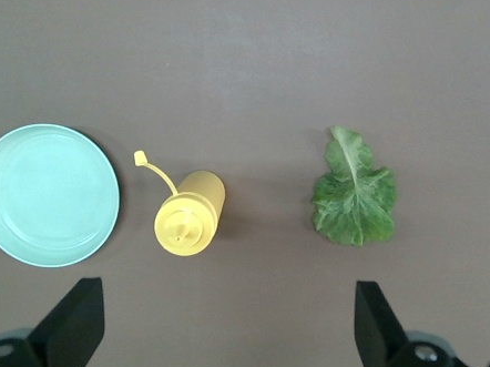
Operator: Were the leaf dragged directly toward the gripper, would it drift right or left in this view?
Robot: left
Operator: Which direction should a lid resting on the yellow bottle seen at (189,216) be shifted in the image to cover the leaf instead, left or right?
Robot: right
